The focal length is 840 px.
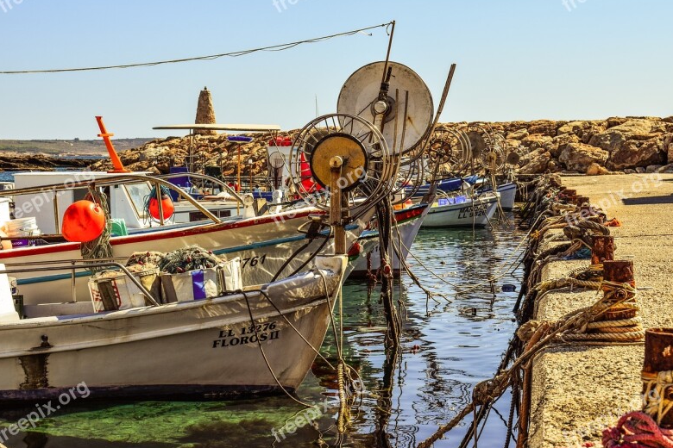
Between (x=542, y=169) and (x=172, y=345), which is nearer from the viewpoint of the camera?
(x=172, y=345)

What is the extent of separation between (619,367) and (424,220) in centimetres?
2567

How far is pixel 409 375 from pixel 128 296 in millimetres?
3594

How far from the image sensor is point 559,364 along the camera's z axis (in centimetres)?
532

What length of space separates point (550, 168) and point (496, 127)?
25.9 metres

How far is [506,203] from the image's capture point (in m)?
37.0

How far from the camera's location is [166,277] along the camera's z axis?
8.69 metres

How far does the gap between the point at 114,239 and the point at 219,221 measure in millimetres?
1442

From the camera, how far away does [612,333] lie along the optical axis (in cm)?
557

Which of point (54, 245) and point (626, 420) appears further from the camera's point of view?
point (54, 245)

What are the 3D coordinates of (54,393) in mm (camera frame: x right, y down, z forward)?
(-2938, 1768, 8804)

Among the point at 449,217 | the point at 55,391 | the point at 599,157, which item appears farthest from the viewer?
the point at 599,157

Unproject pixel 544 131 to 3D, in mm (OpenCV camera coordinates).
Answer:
(16999, -7567, 68763)

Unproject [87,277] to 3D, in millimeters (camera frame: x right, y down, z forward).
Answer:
(-3387, 734, 11489)

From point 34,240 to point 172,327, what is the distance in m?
5.38

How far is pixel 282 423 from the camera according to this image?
27.1 feet

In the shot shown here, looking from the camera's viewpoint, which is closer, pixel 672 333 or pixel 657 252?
pixel 672 333

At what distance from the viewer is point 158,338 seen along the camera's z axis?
861cm

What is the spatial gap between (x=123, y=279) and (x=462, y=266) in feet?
43.3

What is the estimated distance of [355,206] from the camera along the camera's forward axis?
368 inches

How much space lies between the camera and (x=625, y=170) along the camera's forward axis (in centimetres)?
4663

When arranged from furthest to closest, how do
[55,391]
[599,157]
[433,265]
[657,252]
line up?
[599,157] > [433,265] > [657,252] > [55,391]

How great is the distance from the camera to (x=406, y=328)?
43.2ft
